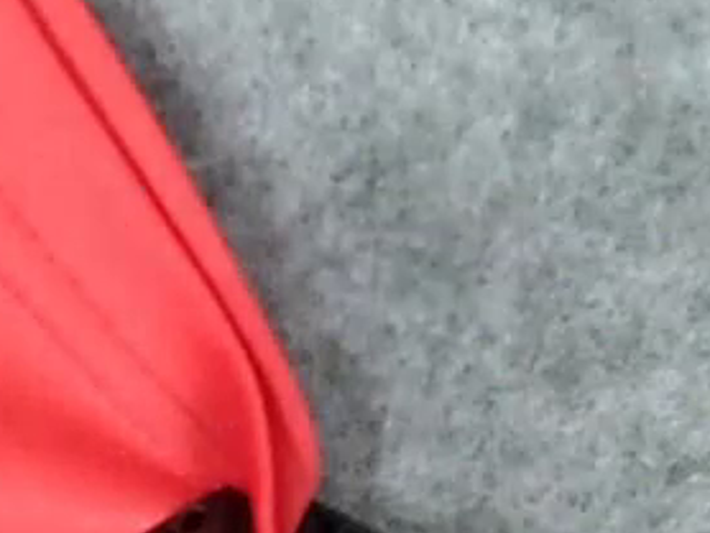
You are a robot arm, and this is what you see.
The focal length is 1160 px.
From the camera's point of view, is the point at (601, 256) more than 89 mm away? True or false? True.
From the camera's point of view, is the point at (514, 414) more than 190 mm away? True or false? False.
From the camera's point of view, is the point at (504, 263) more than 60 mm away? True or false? True.
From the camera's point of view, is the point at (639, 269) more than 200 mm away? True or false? False.
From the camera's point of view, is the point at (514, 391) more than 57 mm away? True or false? True.
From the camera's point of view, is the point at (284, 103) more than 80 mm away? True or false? True.
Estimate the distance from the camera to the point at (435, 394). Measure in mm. 115 mm.
